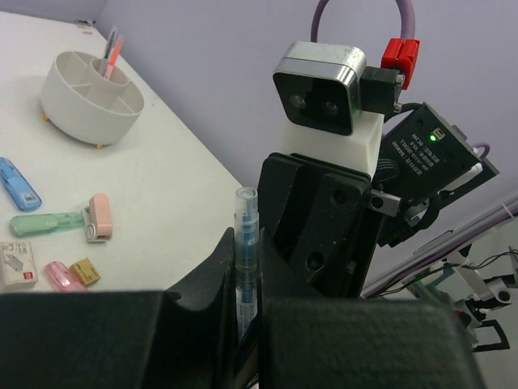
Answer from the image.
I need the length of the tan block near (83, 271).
3.4 cm
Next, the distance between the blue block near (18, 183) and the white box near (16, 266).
12.4 cm
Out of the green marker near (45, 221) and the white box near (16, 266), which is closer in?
the white box
